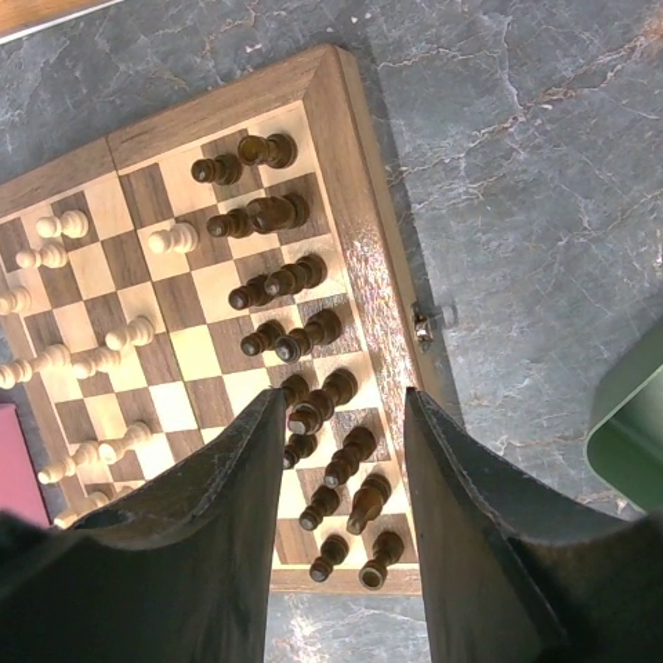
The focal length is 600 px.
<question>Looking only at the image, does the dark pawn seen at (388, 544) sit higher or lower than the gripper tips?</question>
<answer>Lower.</answer>
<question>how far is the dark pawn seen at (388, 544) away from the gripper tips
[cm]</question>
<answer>19.8 centimetres.</answer>
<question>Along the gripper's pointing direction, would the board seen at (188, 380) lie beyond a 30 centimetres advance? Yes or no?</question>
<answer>No.</answer>
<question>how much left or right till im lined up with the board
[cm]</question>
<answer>9.3 centimetres to the left.</answer>
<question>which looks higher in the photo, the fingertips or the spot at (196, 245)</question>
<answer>The spot at (196, 245).</answer>
